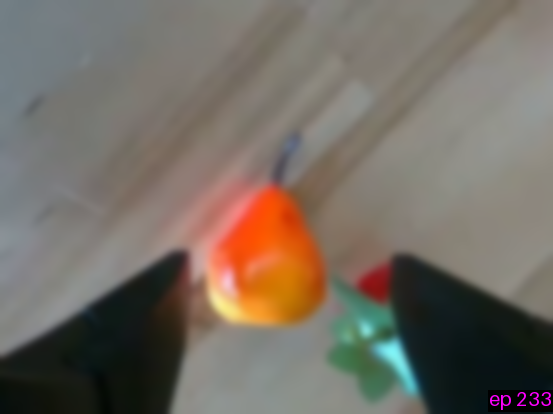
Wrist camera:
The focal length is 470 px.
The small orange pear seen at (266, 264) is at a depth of 11 cm.
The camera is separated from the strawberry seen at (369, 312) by 14 cm.
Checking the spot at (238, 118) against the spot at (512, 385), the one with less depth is the spot at (512, 385).
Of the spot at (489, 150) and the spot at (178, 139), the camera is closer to the spot at (178, 139).
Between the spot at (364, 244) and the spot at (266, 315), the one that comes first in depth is the spot at (266, 315).
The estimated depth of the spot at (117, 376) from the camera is 6 cm.
